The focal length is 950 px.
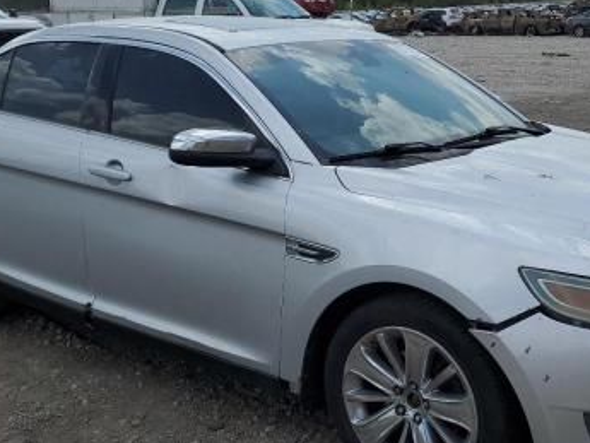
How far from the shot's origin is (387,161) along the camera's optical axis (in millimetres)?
3645

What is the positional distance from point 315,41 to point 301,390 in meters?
1.65

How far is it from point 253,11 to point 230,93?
13112 millimetres

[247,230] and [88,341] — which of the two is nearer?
[247,230]

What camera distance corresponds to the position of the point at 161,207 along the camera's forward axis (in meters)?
3.94

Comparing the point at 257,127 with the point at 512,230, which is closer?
the point at 512,230

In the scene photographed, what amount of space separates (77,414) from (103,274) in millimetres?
621

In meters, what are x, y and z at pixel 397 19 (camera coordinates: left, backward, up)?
(-6.19, -57.39, 12.14)

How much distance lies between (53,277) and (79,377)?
0.49m

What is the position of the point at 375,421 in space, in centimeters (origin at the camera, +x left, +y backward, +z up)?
(-29, -338, -72)

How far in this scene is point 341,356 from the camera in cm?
341

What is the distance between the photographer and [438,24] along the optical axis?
2212 inches

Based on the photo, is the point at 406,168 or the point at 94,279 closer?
the point at 406,168

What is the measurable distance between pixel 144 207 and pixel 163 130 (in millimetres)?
339

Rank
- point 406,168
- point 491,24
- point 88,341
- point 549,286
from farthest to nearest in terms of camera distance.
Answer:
point 491,24 > point 88,341 > point 406,168 > point 549,286

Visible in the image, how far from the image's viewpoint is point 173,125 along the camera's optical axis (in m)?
4.06

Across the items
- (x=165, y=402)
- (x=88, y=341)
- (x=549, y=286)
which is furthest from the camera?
(x=88, y=341)

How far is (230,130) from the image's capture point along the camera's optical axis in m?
3.78

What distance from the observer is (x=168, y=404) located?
4247mm

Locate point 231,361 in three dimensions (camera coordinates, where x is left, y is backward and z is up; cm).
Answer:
(25, -378, -55)

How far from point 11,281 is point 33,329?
531 mm

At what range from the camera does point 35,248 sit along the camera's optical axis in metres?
4.63

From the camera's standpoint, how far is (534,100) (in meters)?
16.2
